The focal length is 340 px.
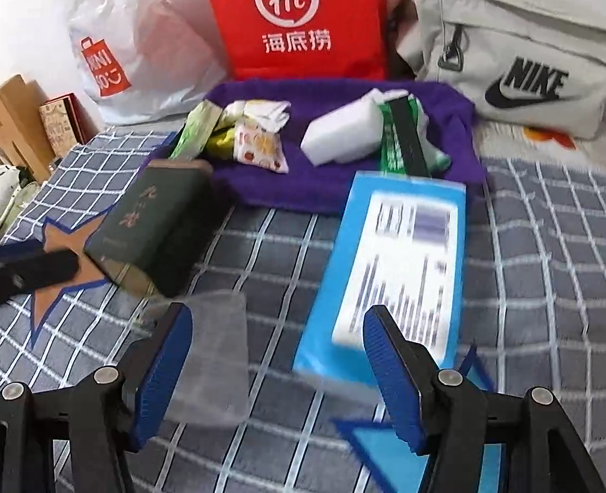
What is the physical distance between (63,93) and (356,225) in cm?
91.5

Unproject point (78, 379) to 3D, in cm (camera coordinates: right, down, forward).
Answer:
(-19.2, 12.1, 22.9)

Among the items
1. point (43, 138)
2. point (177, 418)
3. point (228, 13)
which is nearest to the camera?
point (177, 418)

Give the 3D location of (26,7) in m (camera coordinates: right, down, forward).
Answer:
(-0.683, -0.590, 0.455)

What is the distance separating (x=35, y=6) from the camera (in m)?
0.456

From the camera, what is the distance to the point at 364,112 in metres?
0.301

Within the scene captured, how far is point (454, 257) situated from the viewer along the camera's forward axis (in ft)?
0.646

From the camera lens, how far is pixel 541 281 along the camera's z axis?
221 millimetres

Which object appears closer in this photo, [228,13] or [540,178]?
[540,178]

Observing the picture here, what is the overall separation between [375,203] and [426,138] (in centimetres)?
17.6

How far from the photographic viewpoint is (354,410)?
20.3 centimetres

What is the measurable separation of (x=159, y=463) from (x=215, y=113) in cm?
35.2

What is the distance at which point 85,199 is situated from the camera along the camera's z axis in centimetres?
39.1

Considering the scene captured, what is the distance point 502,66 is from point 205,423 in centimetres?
46.7

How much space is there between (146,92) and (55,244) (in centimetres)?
25.4

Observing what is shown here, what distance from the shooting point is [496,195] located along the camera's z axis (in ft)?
0.953

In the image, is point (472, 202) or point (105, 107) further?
point (105, 107)

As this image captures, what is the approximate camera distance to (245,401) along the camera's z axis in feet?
0.703

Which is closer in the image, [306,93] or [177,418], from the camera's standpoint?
[177,418]

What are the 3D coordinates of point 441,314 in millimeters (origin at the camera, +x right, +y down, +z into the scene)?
(79, 39, 177)

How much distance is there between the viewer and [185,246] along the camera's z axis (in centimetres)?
27.6

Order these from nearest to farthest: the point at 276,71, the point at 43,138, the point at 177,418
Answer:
the point at 177,418 < the point at 276,71 < the point at 43,138

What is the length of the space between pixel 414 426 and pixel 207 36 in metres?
0.572
